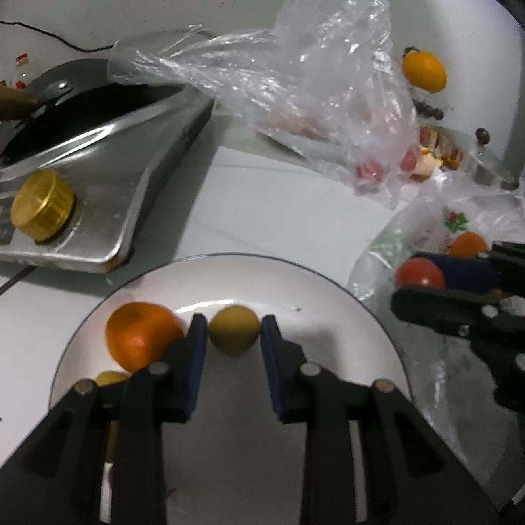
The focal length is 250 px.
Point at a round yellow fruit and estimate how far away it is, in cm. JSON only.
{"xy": [234, 328], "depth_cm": 11.0}
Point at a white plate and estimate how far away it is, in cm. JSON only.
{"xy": [234, 463], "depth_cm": 8.9}
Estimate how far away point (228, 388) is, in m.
0.117
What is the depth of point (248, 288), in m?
0.138
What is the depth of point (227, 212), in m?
0.220
